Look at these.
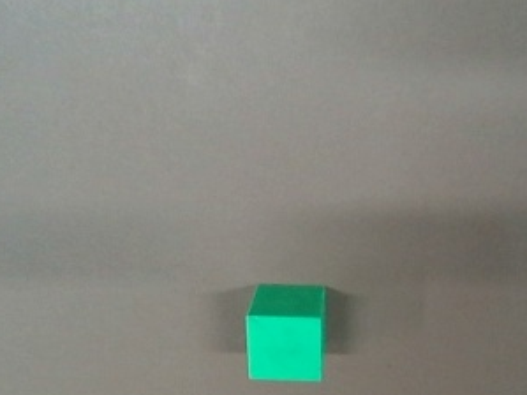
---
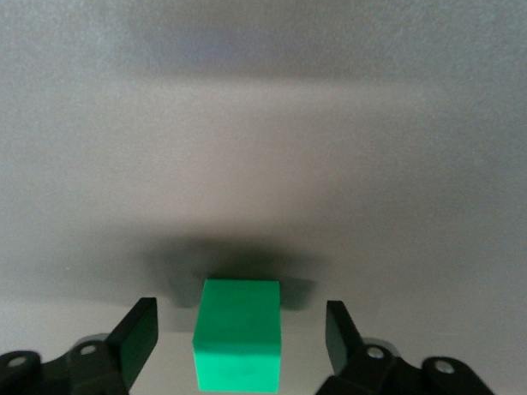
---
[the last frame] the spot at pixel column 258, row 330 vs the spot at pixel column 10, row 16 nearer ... the spot at pixel column 10, row 16
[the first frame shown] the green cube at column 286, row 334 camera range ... 12 inches
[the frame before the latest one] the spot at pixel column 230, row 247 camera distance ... 13 inches
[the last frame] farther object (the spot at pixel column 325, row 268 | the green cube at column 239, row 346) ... the spot at pixel column 325, row 268
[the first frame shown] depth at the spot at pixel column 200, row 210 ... 13 inches
